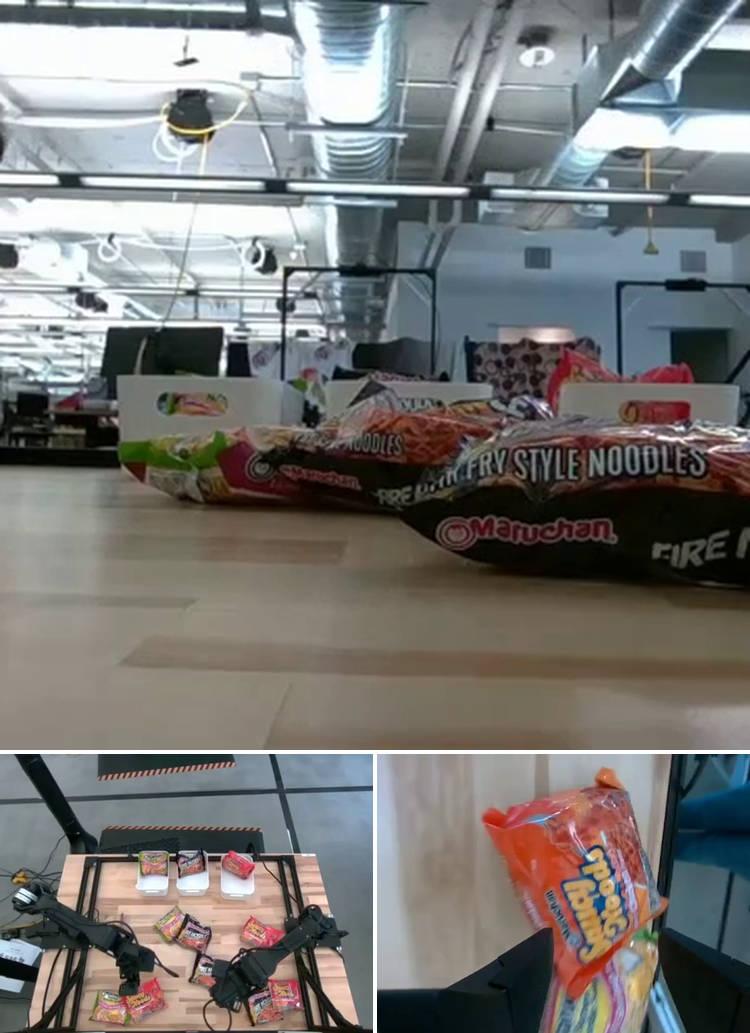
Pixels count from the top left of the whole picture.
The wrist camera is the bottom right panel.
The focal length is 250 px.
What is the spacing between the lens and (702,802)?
0.762 m

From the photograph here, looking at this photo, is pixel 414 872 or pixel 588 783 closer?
pixel 414 872

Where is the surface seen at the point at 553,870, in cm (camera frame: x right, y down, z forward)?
(-0.7, -1.5, 16.7)

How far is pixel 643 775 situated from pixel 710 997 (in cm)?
22.2

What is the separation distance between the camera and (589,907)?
0.594 feet

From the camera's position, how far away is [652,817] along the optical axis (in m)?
0.249

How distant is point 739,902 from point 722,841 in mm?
1217

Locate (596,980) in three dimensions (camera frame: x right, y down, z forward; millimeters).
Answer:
(28, 74, 211)

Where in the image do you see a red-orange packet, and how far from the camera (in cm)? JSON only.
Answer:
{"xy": [580, 886], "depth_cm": 17.6}

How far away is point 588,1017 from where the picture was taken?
0.217 meters

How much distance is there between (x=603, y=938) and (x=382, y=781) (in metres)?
0.174

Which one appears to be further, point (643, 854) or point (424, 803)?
point (643, 854)

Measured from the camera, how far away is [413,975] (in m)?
0.187

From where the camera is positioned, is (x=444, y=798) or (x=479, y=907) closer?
(x=444, y=798)

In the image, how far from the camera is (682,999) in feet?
0.272

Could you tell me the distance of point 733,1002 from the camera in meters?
0.058

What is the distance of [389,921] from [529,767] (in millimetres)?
145

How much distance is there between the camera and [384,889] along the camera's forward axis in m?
0.169
